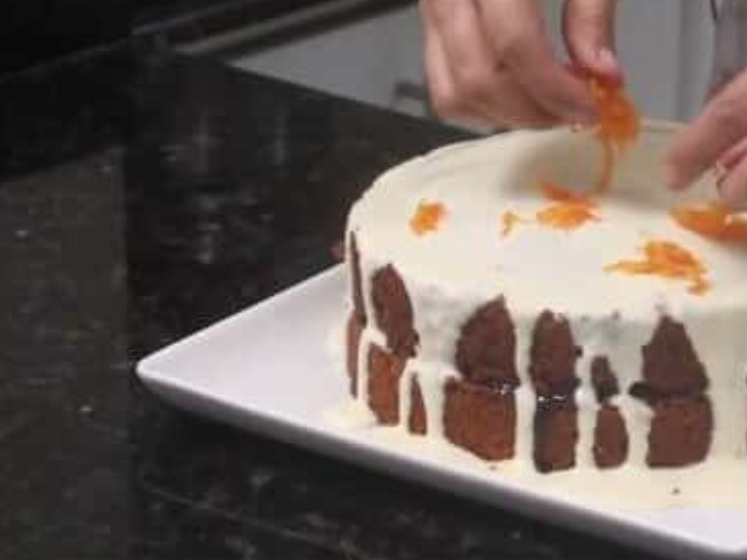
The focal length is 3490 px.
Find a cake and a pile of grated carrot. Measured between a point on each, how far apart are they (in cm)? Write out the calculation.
Cake: pixel (588, 311), depth ≈ 147.8 cm
Pile of grated carrot: pixel (666, 264), depth ≈ 150.5 cm
Difference in the image plane ≈ 3.9 cm
Depth difference = 150.5 - 147.8 = 2.7 cm
Distance = sqrt(difference in the image plane^2 + depth difference^2) = sqrt(3.9^2 + 2.7^2) = 4.7 cm
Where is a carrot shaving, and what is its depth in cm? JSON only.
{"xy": [612, 125], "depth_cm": 158.4}
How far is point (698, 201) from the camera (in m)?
1.580
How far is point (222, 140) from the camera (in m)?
1.926
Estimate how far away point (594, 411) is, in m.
1.497
